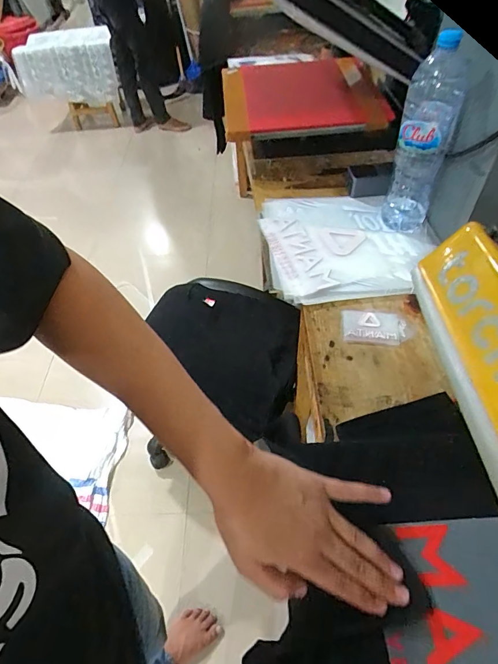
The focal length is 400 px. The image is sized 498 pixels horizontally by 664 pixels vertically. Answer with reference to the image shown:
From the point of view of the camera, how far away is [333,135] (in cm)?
90.4

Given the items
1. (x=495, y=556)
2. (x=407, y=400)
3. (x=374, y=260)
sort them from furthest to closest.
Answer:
(x=374, y=260) > (x=407, y=400) > (x=495, y=556)

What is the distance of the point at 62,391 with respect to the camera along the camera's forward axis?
1460 millimetres

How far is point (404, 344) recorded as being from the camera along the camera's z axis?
629 millimetres

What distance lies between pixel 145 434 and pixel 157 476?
0.155 m

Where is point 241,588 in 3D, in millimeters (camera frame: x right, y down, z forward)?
(-20, 715, 1104)

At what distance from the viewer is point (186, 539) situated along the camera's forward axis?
120.3cm

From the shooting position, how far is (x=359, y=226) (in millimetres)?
811

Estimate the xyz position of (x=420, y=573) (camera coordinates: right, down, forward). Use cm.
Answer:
(14.2, 20.0, 32.8)

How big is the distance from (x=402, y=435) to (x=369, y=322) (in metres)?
0.196

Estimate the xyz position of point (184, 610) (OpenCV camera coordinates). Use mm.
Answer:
(-176, 754, 1071)

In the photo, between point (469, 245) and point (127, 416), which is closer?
point (469, 245)

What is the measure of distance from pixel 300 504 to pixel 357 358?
0.346m

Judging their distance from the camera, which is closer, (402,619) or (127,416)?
(402,619)

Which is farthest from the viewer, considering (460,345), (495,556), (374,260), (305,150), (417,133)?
(305,150)

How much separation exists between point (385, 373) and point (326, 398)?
10.2 centimetres

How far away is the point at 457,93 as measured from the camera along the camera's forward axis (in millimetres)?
621

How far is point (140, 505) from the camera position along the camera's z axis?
125.9 centimetres

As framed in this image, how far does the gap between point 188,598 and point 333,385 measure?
0.877 meters

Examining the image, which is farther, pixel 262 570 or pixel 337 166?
pixel 337 166

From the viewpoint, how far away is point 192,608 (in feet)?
3.524

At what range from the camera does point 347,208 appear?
85.3cm

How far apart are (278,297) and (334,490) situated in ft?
2.802
